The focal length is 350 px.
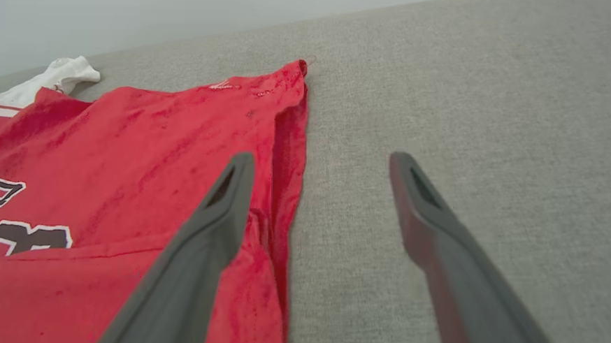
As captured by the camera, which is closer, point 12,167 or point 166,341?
point 166,341

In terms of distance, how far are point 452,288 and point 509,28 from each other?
31.1 centimetres

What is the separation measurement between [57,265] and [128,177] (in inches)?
2.77

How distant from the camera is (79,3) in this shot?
551mm

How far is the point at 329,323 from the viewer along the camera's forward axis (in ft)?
0.57

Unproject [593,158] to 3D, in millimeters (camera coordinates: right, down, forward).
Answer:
(174, -8, 197)

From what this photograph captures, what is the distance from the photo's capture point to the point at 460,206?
0.19 meters

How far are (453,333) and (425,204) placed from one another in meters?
0.03

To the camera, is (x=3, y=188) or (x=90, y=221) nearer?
(x=90, y=221)

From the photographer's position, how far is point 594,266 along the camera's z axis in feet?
0.54

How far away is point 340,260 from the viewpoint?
7.45 inches

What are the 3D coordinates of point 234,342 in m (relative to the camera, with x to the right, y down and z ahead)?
(-0.034, 0.081, 0.170)

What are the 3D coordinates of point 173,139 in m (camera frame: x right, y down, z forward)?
(-0.102, -0.025, 0.267)

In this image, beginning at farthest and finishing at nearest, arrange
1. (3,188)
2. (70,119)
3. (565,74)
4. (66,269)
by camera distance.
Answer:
(70,119) > (3,188) > (565,74) > (66,269)

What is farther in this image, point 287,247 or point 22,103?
point 22,103

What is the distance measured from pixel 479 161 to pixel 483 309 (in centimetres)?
16.7

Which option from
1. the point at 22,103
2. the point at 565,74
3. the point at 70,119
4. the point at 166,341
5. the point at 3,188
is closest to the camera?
the point at 166,341

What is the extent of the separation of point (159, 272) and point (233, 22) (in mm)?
569

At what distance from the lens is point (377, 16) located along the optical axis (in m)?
0.35

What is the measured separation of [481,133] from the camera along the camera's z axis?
0.725 ft

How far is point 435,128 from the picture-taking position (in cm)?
23.0

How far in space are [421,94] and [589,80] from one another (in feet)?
0.40

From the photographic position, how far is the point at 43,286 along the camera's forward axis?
0.21m
